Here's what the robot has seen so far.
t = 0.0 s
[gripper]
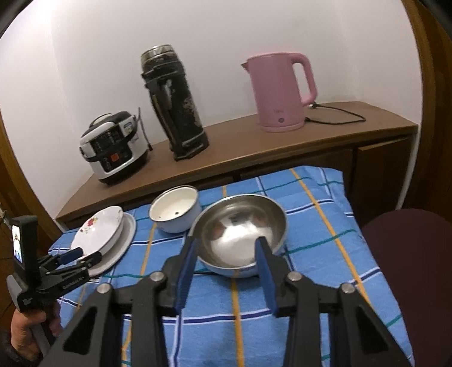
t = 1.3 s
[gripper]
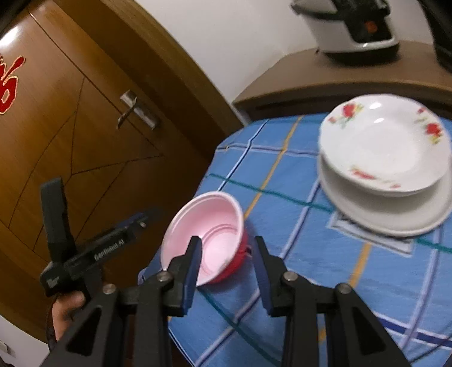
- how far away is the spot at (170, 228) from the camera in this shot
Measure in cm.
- 22.8 cm
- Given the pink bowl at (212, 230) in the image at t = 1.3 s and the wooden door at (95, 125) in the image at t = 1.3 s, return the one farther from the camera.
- The wooden door
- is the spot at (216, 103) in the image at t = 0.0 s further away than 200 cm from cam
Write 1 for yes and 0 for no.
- 0
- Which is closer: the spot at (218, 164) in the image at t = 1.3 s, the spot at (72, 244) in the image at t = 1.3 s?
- The spot at (72, 244) in the image at t = 1.3 s
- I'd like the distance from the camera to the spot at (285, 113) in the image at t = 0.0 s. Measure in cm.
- 46.3 cm
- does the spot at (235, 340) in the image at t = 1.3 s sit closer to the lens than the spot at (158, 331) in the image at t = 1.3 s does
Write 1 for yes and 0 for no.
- 0
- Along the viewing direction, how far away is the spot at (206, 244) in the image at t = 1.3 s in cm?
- 22.9 cm
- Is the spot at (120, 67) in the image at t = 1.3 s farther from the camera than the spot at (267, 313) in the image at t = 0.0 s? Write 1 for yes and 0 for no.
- 1
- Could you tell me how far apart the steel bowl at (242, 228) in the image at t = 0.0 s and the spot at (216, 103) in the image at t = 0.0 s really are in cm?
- 60.3 cm
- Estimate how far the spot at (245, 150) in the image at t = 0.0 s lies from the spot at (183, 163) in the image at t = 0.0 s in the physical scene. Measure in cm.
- 16.6 cm
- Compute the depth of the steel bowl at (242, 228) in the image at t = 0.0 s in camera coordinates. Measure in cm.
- 26.6 cm
